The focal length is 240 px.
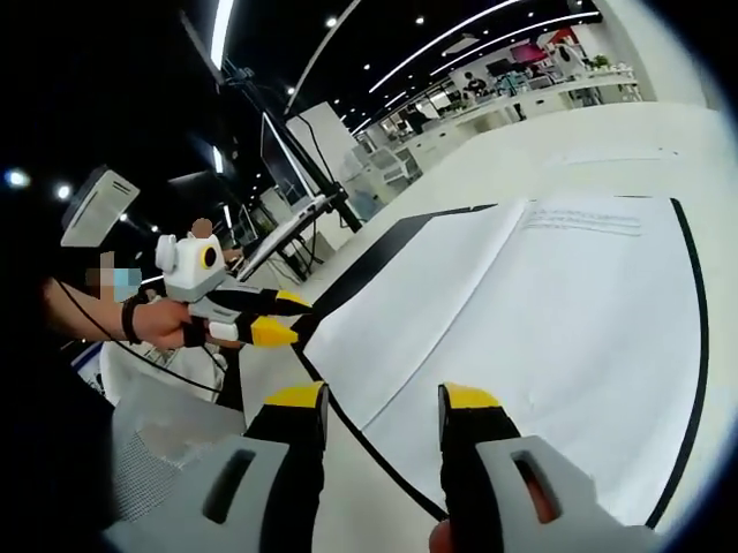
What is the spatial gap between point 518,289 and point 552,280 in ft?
0.096

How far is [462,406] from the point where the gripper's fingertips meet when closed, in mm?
56

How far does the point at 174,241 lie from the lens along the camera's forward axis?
20.4 cm

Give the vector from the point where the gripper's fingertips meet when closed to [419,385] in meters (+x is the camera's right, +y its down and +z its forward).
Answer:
(0.024, 0.010, 0.032)

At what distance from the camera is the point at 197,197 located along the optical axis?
1249mm

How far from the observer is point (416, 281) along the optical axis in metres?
0.270

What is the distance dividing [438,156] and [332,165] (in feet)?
7.527

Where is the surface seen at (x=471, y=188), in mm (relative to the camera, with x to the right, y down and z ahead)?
(172, -174, 406)

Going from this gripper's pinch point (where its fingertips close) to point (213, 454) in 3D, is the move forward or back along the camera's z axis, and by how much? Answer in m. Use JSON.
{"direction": "back", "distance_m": 0.081}

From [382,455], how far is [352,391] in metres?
0.071

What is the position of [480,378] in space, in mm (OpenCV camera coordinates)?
(62, 59, 132)

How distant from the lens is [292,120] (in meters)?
3.701

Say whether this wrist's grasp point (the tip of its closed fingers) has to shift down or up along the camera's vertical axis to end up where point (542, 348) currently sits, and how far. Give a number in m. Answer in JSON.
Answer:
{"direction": "up", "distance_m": 0.022}

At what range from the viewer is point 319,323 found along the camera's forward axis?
33.9 cm

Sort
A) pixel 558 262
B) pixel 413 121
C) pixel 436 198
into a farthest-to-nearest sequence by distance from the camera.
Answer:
pixel 413 121 > pixel 436 198 > pixel 558 262

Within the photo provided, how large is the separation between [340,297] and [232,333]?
18.0 cm

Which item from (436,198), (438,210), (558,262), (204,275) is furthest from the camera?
(436,198)

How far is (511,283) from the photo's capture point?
0.570 feet

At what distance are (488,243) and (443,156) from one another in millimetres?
2602

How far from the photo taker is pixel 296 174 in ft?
1.516

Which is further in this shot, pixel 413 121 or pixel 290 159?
pixel 413 121

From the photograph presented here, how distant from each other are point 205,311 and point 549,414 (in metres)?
0.302

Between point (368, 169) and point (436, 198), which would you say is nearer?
point (436, 198)

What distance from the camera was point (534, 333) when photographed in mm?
130

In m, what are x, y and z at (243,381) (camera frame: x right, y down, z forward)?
(-0.232, 0.172, 0.347)

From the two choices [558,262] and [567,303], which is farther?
[558,262]

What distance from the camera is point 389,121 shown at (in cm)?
458.2
